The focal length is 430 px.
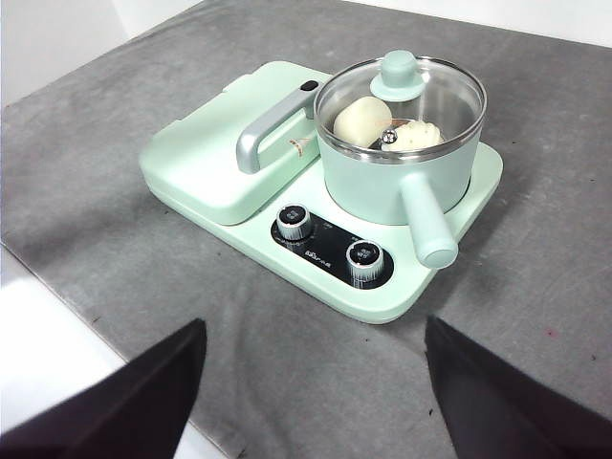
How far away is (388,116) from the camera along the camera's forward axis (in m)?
0.406

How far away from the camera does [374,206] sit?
405mm

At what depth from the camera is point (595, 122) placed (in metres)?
0.559

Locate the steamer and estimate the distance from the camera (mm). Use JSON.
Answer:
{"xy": [397, 143], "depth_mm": 381}

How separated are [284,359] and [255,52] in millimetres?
613

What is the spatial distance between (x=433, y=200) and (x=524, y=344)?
0.512 feet

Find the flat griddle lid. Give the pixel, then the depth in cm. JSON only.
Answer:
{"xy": [215, 158], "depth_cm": 46.6}

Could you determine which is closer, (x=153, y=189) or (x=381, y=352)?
(x=381, y=352)

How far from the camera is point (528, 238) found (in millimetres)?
455

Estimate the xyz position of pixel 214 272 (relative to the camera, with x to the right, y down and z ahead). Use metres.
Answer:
(-0.110, 0.049, 0.478)

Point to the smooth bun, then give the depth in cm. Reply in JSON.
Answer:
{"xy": [362, 120], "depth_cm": 41.7}

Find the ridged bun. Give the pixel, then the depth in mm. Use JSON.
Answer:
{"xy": [416, 137], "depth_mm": 384}

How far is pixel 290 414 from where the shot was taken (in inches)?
14.51

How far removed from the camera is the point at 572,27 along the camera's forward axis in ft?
2.242

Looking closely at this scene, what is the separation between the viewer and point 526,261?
43.8cm

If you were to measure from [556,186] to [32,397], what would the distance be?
0.589m

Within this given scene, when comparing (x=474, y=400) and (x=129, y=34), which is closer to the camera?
(x=474, y=400)

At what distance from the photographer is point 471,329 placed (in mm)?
398

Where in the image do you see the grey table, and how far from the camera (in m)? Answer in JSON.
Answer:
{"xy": [144, 240], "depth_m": 0.524}

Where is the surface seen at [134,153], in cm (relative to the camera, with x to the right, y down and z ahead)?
(-26.7, -11.1, 64.4)

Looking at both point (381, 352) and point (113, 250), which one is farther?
point (113, 250)

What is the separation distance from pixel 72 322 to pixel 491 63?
67.9cm
